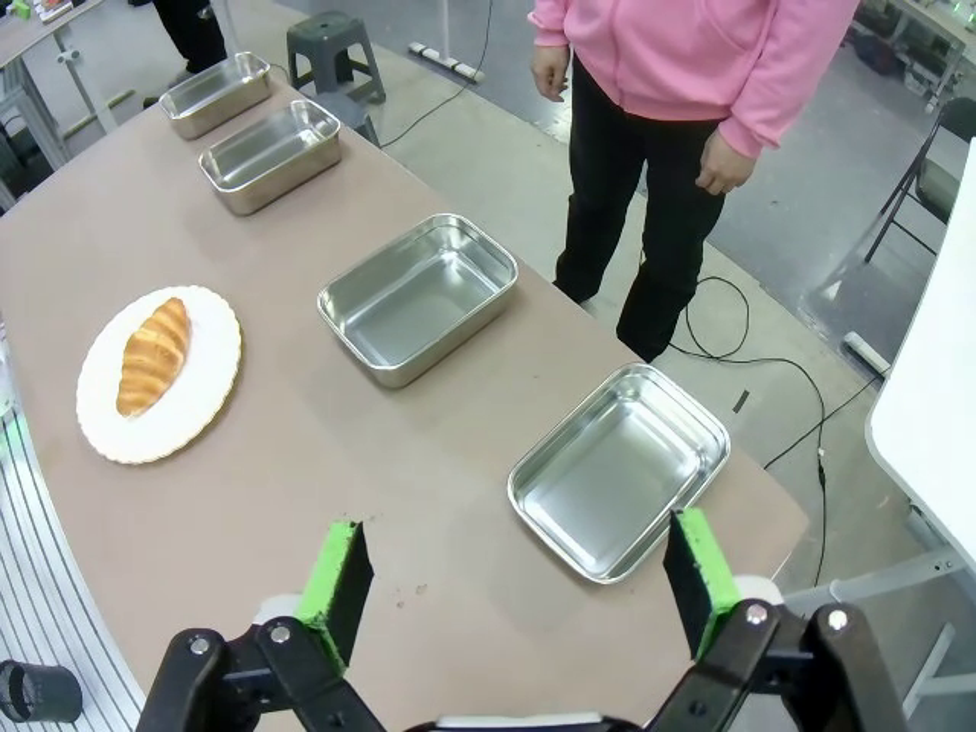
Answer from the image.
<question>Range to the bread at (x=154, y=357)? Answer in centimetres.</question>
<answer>About 51.0 centimetres.</answer>
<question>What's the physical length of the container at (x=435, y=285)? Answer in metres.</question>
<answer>0.189 metres end to end.</answer>
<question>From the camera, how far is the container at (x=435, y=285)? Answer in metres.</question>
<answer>It's about 0.602 metres away.</answer>
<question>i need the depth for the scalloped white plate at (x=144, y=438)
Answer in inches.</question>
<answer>It's roughly 19.6 inches from the lens.</answer>
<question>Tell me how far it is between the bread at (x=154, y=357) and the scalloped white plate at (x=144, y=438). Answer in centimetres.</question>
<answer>They're about 8.7 centimetres apart.</answer>
